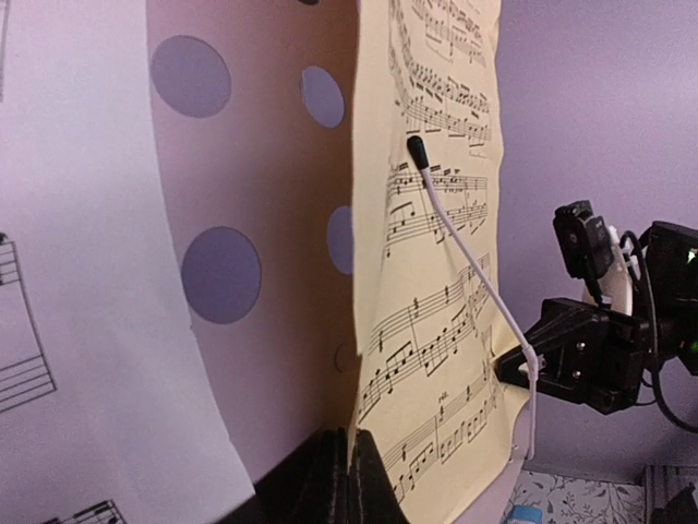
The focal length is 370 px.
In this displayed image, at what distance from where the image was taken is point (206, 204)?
72mm

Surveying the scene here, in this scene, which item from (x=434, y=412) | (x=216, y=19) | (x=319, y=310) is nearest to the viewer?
(x=216, y=19)

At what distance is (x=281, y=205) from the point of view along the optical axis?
0.088 m

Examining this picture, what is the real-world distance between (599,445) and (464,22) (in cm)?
75.3

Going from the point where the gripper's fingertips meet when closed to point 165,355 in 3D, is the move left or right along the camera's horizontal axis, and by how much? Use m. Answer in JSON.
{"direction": "left", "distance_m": 0.035}

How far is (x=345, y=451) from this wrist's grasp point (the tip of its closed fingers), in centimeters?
1.2

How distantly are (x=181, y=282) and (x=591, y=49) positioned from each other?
61.7 centimetres

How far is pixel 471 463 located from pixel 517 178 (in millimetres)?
487

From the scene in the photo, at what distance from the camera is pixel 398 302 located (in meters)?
0.126

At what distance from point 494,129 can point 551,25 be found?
1.400 feet

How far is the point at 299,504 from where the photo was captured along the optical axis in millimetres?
60

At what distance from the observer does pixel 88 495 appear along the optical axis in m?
0.046

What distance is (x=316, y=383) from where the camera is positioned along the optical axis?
9.3 centimetres

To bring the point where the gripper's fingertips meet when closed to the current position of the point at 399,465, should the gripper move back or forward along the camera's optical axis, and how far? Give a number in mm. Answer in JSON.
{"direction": "forward", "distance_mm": 27}

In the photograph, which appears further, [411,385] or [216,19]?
[411,385]

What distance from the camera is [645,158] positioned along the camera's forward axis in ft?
1.357

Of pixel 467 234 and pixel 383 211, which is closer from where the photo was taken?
pixel 383 211

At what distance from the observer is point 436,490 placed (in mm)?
141

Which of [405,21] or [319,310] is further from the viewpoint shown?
[405,21]

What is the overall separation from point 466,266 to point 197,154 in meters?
0.138

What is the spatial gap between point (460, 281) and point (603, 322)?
5.15 inches

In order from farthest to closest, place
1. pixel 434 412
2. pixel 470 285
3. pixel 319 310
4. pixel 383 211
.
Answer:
pixel 470 285
pixel 434 412
pixel 383 211
pixel 319 310

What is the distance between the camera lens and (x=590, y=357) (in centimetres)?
21.1

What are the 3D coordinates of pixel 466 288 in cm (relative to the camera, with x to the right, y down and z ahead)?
(5.8, 1.5, 17.3)

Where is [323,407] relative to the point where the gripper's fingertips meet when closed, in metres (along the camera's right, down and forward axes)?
(-0.006, -0.012, 0.000)

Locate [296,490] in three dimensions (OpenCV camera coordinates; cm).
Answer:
(-1.3, 6.1, 8.4)

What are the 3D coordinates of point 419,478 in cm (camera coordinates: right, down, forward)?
(3.0, 8.9, 13.0)
